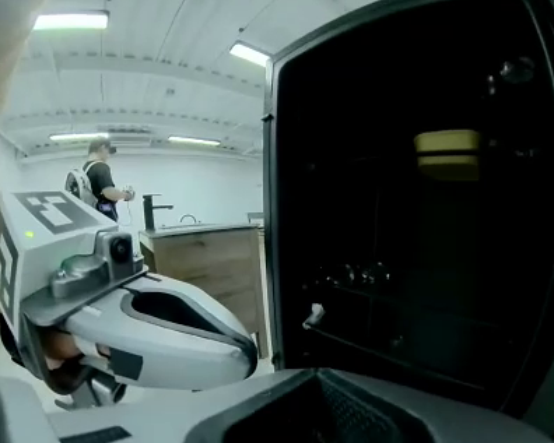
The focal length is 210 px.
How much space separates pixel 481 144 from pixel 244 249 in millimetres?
988

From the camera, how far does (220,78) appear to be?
3229 millimetres

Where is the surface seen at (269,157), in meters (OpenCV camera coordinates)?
(-0.014, -0.105, 0.352)

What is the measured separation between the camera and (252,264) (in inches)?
42.68

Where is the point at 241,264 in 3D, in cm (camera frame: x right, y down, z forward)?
(-18.0, 21.0, 104.3)

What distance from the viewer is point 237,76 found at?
10.684 ft

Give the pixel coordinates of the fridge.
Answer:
[434,234]

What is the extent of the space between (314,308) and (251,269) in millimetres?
716

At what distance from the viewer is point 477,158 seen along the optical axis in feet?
0.698

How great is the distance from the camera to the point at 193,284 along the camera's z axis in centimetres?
89.4

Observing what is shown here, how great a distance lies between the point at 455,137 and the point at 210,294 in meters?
0.998

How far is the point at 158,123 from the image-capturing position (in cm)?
448.6

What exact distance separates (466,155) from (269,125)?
0.301 metres

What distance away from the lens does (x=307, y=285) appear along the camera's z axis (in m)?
0.387

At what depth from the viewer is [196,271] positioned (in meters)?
0.907
